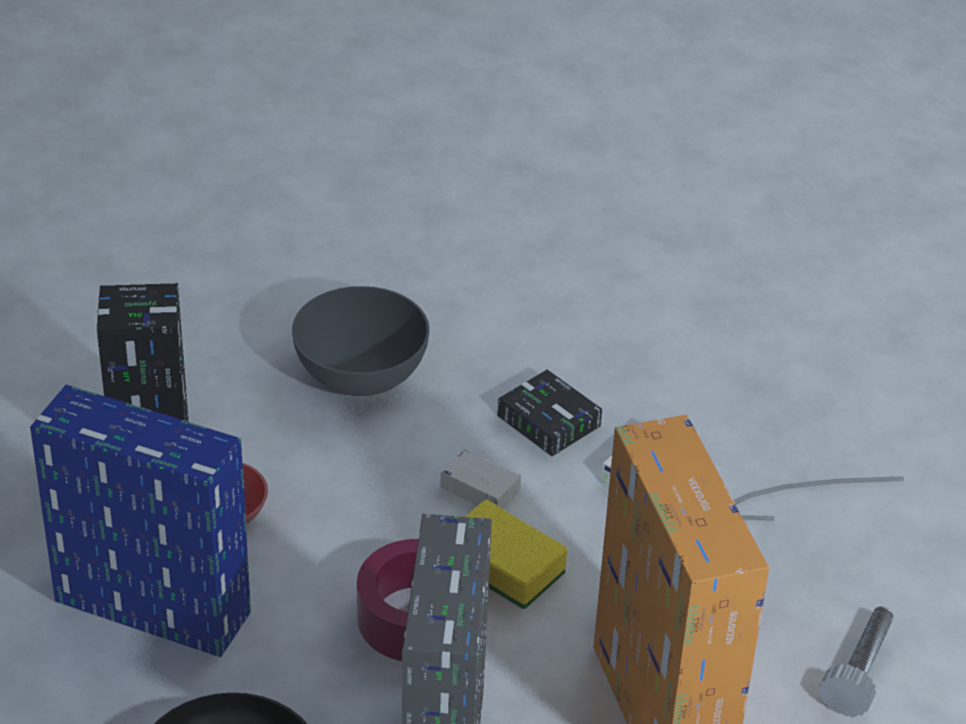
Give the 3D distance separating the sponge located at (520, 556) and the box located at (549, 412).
0.2 meters
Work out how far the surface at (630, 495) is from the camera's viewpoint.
1.8 meters
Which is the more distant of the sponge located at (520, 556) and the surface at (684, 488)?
the sponge located at (520, 556)
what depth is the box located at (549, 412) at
2.2 meters
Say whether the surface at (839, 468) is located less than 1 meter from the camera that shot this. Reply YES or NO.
NO
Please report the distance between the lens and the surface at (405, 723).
1.7 meters
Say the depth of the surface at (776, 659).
2.0 meters
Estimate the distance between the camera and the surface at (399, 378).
2.2 meters
